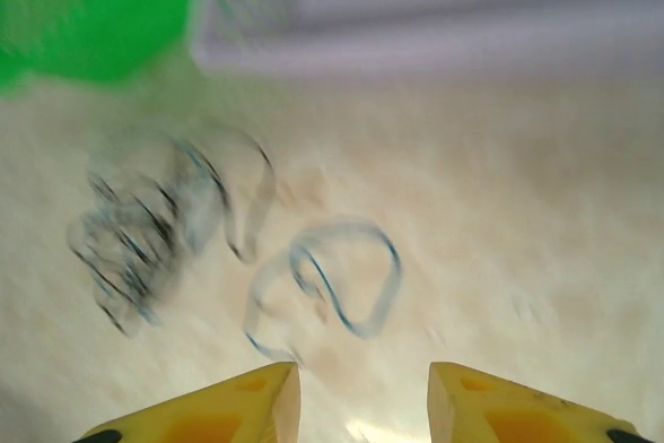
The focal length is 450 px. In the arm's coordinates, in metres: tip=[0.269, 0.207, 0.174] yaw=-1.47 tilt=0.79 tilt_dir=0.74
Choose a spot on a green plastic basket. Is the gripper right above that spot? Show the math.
Green plastic basket: pixel (92, 7)
Where the gripper would land: (521, 325)
Offset right in the picture ≈ -0.227 m
Offset up in the picture ≈ 0.197 m
Picture right, in the arm's axes = (cos(yaw), sin(yaw)) = (cos(-1.47), sin(-1.47)) = (0.101, -0.995)
Picture up, in the arm's axes = (-sin(yaw), cos(yaw)) = (0.995, 0.101)
Move = offset right × picture right + offset up × picture up = -0.227 × (0.101, -0.995) + 0.197 × (0.995, 0.101) = (0.173, 0.246) m
New position = tip + move = (0.269, 0.207) + (0.173, 0.246) = (0.442, 0.453) m
Length of the move = √(0.173² + 0.246²) = 0.301 m
Lined up (within 0.02 m)? 0.301 ≥ 0.02, so no
